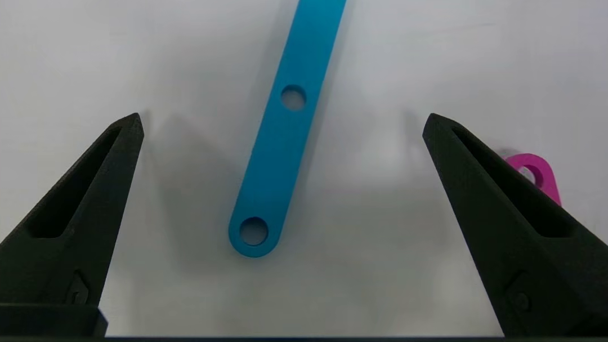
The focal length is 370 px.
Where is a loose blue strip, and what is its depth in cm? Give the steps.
Position in the image: (287, 111)
Endpoints: (267, 104), (313, 117)
Span in the image = √((313 - 267)² + (117 - 104)²) = 48 px
Physical span ≈ 1.8 cm
Depth = focal length × physical span / span in the image = 370 × 1.8 / 48 = 13.9 cm
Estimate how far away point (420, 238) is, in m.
0.14
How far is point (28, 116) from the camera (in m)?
0.14
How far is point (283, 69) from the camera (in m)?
0.14
